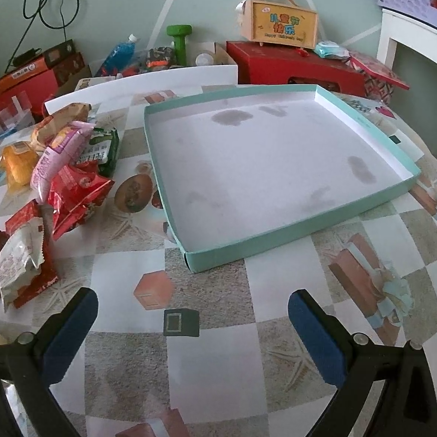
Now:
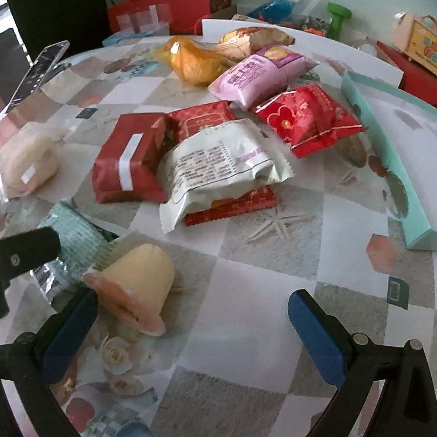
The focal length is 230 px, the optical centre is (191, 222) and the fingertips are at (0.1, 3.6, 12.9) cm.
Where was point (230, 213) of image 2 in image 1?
[35, 293]
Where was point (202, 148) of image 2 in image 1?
[5, 256]
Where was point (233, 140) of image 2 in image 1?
[16, 245]
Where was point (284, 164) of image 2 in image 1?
[39, 254]
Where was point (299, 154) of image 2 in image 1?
[56, 237]
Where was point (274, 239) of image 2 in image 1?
[58, 306]
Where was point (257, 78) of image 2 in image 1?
[44, 172]
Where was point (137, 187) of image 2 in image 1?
out of view
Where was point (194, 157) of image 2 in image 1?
[3, 264]
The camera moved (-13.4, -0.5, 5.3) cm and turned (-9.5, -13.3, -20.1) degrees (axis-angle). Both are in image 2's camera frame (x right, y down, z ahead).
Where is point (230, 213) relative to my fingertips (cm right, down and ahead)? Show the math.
In image 1: (35, 293)
Lens distortion: too large to triangulate
Depth: about 14.6 cm
Right of the camera = (x - centre x) * depth / focal length = (230 - 191) * 14.6 / 230 = 2.5 cm
Down from the camera = (y - centre y) * depth / focal length = (213 - 222) * 14.6 / 230 = -0.6 cm
Offset = (right, down, depth) - fingertips = (2.5, -0.6, 14.6) - (0.1, 3.6, 12.9) = (2.4, -4.2, 1.7) cm
Would the fingertips close on that exact spot? no
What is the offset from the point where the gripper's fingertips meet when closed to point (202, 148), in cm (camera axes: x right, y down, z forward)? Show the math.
In image 1: (5, 256)
Lens distortion: too large to triangulate
Depth: about 14.0 cm
Right of the camera: about 0.7 cm
Down from the camera: about -4.7 cm
Offset = (right, down, depth) - fingertips = (0.7, -4.7, 14.0) - (0.1, 3.6, 12.9) = (0.6, -8.3, 1.1) cm
Would the fingertips close on that exact spot? no
